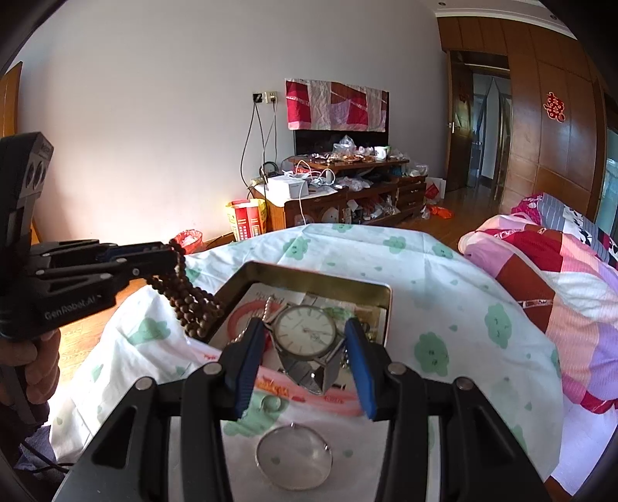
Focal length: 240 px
[request] Where in the image do you see a silver wristwatch, and how far from the camera (in meters)? Don't guess: give not visible if it isn't shown.
[reply] (307, 328), 0.12 meters
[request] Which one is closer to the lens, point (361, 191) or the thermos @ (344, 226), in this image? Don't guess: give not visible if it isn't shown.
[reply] not visible
[request] Is point (262, 174) nearer to the camera than point (464, 207), or the other way round?
[reply] I'd say point (262, 174).
